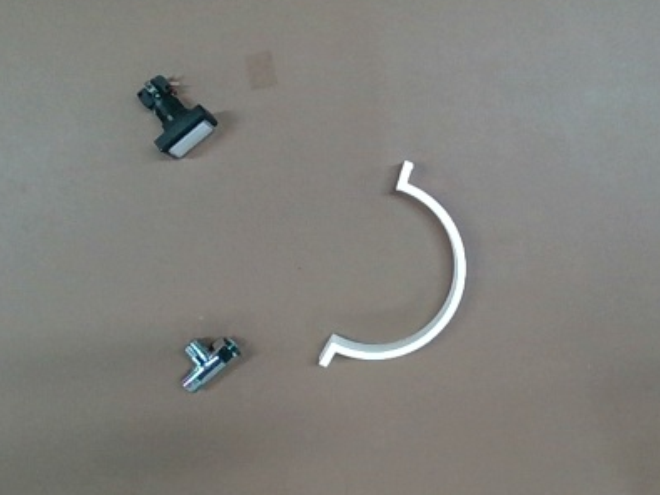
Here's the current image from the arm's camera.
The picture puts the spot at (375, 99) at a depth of fifty-seven centimetres.
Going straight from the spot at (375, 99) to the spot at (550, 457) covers thirty-seven centimetres.
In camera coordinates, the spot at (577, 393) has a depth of fifty-eight centimetres.
